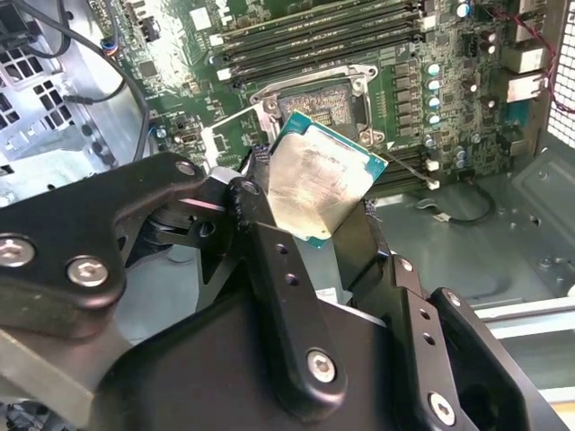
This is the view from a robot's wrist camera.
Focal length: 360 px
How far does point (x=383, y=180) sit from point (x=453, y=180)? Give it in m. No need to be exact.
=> 0.07 metres
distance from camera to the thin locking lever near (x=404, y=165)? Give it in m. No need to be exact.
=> 0.32 metres
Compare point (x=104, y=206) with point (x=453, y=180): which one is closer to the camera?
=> point (x=104, y=206)
